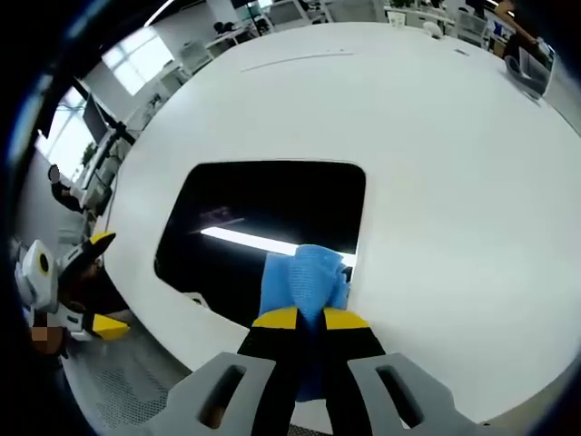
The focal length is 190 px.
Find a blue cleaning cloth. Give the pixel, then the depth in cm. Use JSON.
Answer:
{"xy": [304, 277], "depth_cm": 10.9}

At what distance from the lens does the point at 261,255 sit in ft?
0.51

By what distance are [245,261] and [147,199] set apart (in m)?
0.26

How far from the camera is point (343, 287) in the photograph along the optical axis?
116mm

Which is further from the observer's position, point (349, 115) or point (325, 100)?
point (325, 100)

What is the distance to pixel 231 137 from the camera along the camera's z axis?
24.3 centimetres

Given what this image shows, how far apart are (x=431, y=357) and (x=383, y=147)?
0.642ft

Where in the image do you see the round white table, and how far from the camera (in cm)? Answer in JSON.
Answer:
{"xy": [436, 163], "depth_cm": 14.9}

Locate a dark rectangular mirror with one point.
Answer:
[263, 227]

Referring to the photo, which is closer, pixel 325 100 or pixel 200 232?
pixel 200 232

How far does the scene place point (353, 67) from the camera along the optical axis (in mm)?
256

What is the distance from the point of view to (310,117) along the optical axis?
21.5cm

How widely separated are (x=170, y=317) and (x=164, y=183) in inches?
8.37

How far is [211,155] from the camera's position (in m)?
0.24

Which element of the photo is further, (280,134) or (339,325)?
(280,134)

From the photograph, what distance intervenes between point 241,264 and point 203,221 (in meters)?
0.07

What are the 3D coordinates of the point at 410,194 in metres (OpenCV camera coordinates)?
(0.094, -0.023, 0.146)

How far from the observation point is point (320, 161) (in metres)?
0.18

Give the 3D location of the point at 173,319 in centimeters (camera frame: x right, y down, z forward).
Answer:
(-14.3, 10.9, 15.7)

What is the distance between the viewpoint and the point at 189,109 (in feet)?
1.22
